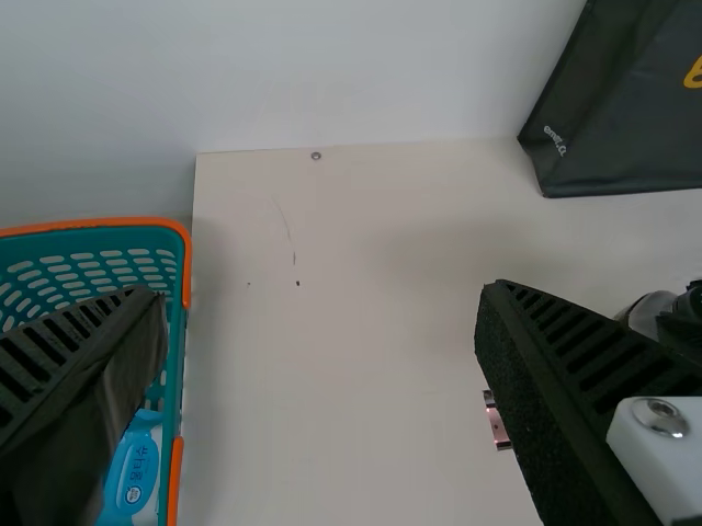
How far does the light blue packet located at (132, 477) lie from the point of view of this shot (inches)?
18.5
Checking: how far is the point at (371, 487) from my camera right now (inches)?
15.9
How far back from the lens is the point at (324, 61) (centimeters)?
51.4
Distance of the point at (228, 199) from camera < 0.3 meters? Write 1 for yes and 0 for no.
0
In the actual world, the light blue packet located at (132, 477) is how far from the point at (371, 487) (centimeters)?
27.2
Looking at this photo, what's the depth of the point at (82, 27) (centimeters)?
44.1
